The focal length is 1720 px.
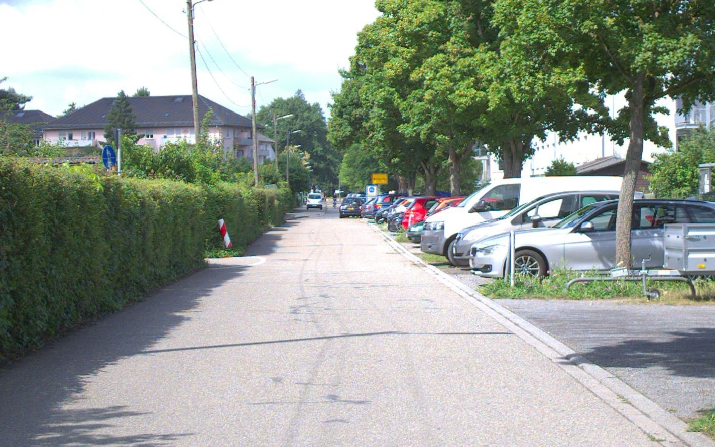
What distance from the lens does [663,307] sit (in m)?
22.4

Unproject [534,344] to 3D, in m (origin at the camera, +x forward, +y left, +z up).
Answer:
(16.98, -1.75, -1.19)

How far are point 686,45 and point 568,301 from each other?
12.7ft

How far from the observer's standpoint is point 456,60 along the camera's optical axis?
38224 millimetres

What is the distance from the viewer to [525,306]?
22.9 meters

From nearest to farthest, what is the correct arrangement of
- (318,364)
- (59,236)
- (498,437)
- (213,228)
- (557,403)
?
(498,437) < (557,403) < (318,364) < (59,236) < (213,228)

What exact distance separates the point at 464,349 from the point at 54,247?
4049 millimetres

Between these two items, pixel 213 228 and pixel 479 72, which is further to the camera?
pixel 479 72

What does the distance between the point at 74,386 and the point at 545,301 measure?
12222mm

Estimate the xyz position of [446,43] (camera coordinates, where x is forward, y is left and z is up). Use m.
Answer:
(39.27, -2.04, 4.07)

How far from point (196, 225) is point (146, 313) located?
955cm

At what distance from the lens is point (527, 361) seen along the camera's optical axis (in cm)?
1521

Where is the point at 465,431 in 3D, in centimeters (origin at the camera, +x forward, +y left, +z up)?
(1084, -68, -130)

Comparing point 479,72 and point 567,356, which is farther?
point 479,72

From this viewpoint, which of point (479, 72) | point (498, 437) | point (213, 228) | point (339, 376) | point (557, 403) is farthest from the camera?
point (479, 72)

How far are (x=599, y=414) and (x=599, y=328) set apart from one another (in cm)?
733

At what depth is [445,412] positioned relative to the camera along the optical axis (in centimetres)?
1174

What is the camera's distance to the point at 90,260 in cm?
1790

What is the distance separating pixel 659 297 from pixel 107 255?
8591 mm

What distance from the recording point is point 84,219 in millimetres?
17063

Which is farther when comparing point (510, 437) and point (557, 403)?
point (557, 403)

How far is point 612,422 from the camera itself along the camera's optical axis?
37.2ft

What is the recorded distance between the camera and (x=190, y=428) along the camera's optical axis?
1090cm
